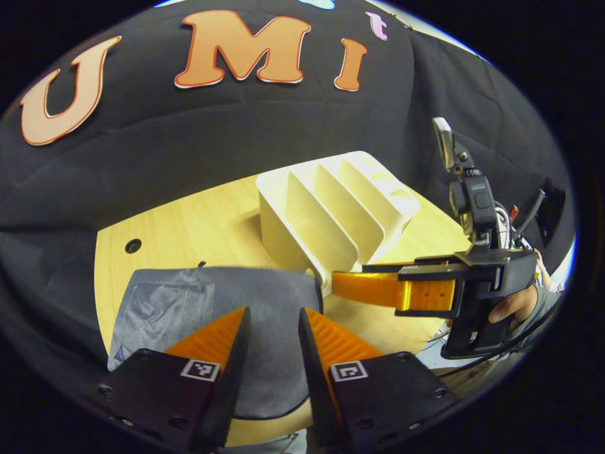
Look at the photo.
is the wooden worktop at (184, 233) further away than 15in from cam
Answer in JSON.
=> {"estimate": true}
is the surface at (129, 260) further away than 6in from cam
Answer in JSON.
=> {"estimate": true}
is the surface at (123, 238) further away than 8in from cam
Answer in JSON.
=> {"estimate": true}
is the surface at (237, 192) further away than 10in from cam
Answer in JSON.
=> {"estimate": true}
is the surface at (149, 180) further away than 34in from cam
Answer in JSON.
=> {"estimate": false}
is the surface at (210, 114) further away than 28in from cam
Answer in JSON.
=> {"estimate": false}
